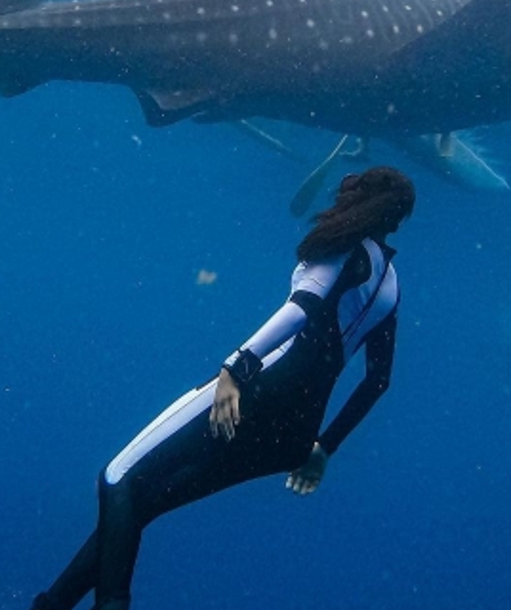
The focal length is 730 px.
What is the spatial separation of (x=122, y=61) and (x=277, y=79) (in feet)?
5.71

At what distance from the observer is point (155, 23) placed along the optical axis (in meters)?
6.69

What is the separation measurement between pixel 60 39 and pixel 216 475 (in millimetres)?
4189

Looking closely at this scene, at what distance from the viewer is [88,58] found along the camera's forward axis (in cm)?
654

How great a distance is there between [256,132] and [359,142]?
2.56m

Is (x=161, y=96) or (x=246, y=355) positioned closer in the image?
(x=246, y=355)

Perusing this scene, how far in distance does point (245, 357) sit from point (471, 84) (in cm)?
636

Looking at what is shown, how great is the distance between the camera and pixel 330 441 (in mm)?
4858

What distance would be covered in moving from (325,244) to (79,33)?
374 cm

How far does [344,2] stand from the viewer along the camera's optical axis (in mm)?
7580

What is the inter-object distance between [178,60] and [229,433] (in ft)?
14.1

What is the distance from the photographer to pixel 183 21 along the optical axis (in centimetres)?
680

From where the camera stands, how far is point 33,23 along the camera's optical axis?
625 centimetres

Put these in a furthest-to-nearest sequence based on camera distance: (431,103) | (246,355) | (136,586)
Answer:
(136,586), (431,103), (246,355)

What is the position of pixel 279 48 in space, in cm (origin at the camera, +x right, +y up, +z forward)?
(25, 268, 738)

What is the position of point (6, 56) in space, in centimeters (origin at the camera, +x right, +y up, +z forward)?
(-227, 225, 630)

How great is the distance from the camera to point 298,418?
432cm

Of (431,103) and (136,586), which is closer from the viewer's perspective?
(431,103)

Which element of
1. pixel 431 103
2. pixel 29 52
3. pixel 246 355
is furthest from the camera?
pixel 431 103

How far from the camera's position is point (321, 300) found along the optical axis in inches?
161

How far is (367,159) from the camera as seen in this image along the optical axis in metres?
13.7

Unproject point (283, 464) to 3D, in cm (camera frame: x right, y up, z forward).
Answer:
(15, -91, 454)
